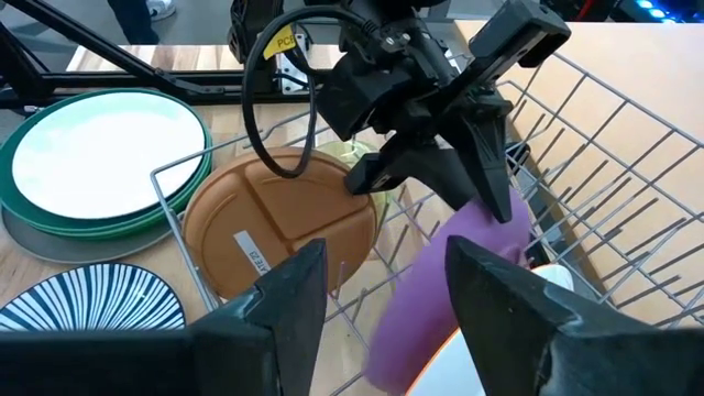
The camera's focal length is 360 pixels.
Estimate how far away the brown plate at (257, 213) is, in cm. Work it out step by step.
Physical span ≈ 17.5 cm
Opposite edges: (183, 230), (380, 214)
Span in the image = √((380 − 183)² + (230 − 214)²) = 198 px
Depth = focal length × physical span / span in the image = 360 × 17.5 / 198 = 31.8 cm
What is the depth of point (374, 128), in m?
0.26
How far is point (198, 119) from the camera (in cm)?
53.0
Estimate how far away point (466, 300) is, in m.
0.09
